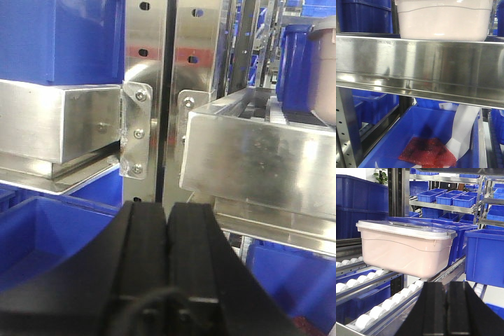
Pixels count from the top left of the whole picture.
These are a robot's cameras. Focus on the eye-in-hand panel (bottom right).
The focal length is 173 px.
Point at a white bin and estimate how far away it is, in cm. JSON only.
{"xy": [404, 250], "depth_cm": 52.9}
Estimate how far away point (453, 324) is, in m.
0.08
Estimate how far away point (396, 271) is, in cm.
56.4
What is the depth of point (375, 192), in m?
0.93
